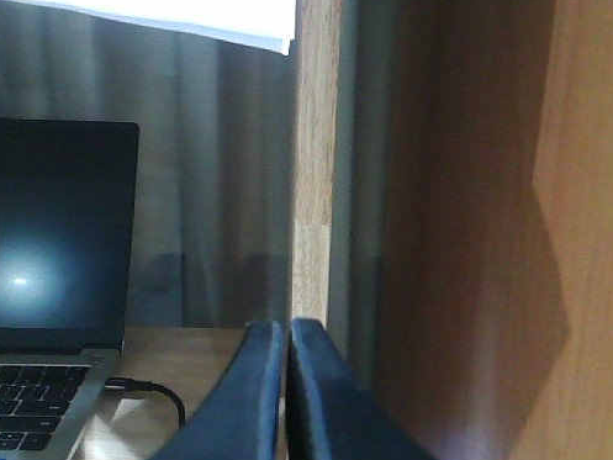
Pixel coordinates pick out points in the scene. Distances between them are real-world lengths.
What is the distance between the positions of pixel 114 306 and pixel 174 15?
15.10 inches

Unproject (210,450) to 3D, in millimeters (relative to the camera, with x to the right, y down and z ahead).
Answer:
(-11, 26, 74)

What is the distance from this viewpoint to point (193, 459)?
0.072 meters

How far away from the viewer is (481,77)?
438 millimetres

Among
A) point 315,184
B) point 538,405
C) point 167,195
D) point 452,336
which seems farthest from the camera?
point 167,195

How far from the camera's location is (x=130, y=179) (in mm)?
567

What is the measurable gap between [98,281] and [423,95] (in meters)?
0.342

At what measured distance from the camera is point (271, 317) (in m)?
0.732

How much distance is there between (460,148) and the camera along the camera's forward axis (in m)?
0.470

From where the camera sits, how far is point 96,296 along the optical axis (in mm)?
545

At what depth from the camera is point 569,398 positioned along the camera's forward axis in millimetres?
356

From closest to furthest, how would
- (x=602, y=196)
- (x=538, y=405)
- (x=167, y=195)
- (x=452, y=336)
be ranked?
(x=602, y=196)
(x=538, y=405)
(x=452, y=336)
(x=167, y=195)

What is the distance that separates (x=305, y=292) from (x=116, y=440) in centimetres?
23.6

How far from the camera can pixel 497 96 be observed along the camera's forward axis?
1.354ft

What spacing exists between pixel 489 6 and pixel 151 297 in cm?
45.2

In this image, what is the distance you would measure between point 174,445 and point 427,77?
0.521m

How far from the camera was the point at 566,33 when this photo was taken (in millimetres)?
343

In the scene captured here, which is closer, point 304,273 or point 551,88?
point 304,273

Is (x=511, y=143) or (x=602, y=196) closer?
(x=602, y=196)

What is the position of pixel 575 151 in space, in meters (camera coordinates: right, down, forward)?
(0.145, -0.043, 0.338)

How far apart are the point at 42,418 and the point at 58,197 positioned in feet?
0.675

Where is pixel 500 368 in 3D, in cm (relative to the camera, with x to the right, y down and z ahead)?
(13.2, 9.4, 42.8)
